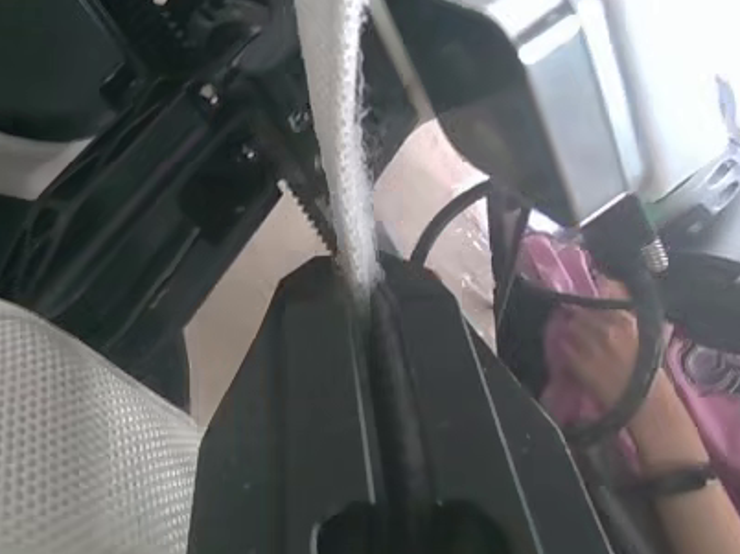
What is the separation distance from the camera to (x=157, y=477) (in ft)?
0.33

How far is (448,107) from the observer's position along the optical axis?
126 millimetres

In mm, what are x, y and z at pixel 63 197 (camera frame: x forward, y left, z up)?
(132, 58, 15)

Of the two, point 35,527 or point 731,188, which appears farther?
point 731,188

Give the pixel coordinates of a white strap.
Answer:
(313, 13)

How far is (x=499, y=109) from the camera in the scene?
10.9cm

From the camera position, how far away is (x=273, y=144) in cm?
13.3

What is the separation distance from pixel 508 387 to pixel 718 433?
0.90 meters

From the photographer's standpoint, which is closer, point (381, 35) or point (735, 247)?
point (381, 35)

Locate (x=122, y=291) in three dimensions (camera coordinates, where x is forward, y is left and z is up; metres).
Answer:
(0.130, 0.046, -0.003)

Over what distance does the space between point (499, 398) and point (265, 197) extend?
0.286ft

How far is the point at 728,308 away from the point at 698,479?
53.2 cm

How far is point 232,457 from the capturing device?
0.200ft

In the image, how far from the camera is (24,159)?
16.2cm

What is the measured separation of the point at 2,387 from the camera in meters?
0.09

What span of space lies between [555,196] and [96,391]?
7.3 centimetres

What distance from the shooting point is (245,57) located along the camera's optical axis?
0.13 meters

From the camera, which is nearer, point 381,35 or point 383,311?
point 383,311
